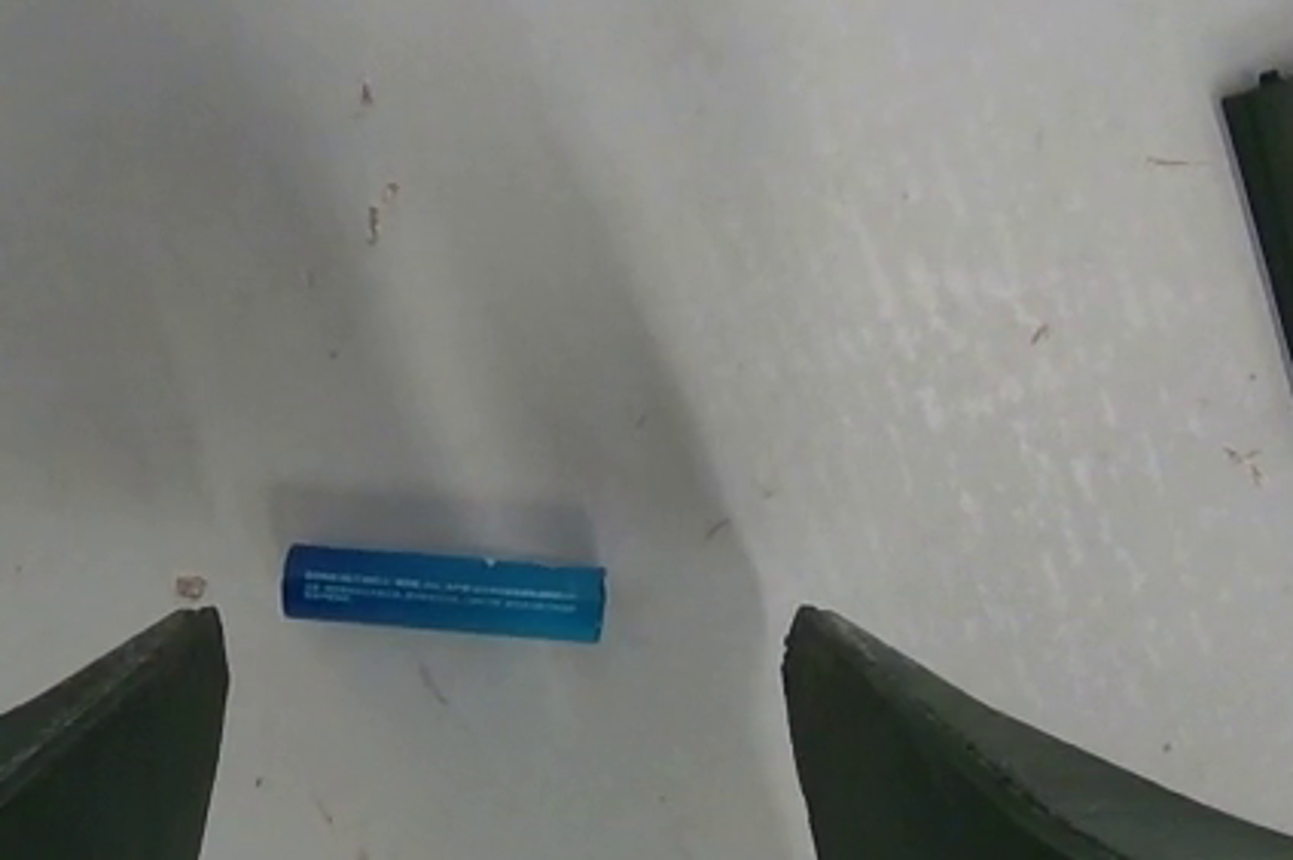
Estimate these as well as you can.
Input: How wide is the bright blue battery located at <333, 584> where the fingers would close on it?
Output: 1.0 centimeters
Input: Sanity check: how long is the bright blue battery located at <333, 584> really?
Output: 4.3 centimeters
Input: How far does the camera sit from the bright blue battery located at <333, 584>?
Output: 16.2 centimeters
